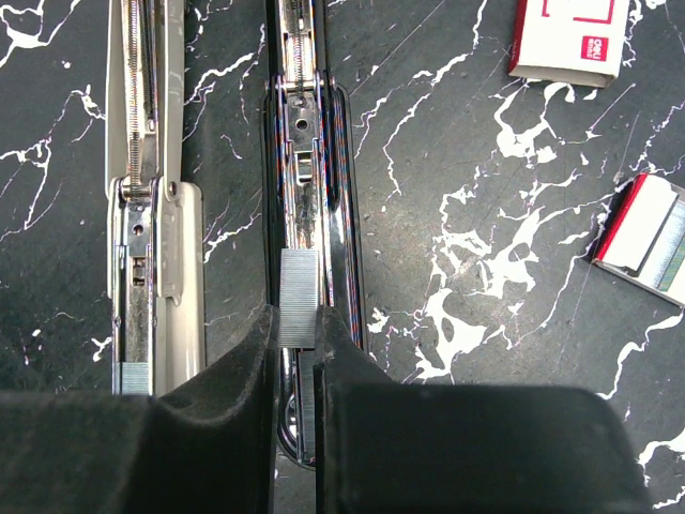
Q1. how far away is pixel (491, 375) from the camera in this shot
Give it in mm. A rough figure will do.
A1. Looks like 191 mm.

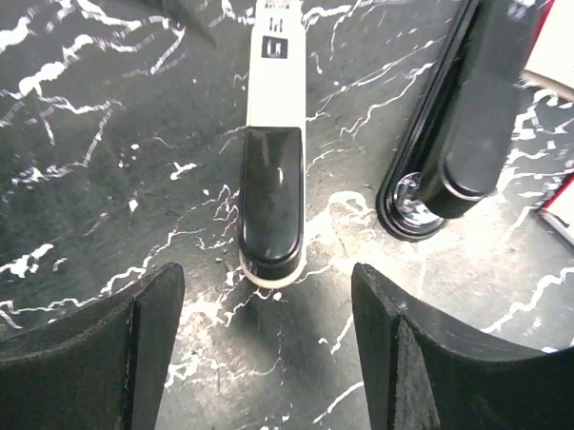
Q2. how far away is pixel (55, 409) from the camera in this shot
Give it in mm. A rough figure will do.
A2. Looks like 66 mm.

